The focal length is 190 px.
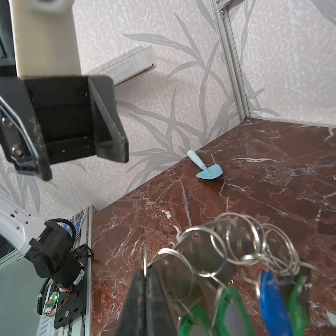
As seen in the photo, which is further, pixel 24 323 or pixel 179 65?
pixel 179 65

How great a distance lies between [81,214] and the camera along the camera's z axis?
69.0 cm

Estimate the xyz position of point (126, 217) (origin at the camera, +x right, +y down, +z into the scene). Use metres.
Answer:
(-0.135, 0.145, 0.583)

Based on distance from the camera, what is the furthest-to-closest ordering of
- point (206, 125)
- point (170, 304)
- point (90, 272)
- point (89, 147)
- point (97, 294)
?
point (206, 125)
point (90, 272)
point (97, 294)
point (89, 147)
point (170, 304)

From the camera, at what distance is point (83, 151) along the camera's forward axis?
17.3cm

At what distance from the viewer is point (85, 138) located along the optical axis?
0.170 metres

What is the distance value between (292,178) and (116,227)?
46.8cm

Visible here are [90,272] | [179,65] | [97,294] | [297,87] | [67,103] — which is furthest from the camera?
[179,65]

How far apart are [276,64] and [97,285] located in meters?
0.773

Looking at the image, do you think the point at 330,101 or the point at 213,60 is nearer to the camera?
the point at 330,101

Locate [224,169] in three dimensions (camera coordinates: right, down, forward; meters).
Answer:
(0.162, 0.006, 0.585)

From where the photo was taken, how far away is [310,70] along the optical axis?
0.571m

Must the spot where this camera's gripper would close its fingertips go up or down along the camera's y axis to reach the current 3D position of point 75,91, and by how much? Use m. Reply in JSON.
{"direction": "up", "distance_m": 0.112}

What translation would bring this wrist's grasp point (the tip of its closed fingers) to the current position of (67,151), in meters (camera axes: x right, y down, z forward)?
(-0.078, -0.065, 0.071)

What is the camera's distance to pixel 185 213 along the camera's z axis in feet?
1.629

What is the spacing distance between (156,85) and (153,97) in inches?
1.66

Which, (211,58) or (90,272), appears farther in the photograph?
(211,58)

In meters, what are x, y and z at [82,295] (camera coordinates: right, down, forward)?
(-0.192, 0.266, 0.396)

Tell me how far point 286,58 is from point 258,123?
0.198 meters

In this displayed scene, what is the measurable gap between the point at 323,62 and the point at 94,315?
0.768m

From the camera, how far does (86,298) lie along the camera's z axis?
395 millimetres

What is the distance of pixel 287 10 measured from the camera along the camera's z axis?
1.782 ft

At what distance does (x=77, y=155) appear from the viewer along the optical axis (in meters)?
0.170

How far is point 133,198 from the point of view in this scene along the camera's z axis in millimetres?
654

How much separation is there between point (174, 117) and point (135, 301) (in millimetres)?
735

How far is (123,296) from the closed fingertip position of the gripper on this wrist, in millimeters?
346

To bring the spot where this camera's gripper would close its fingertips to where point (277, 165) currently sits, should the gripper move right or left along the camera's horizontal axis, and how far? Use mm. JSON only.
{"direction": "right", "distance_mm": 282}
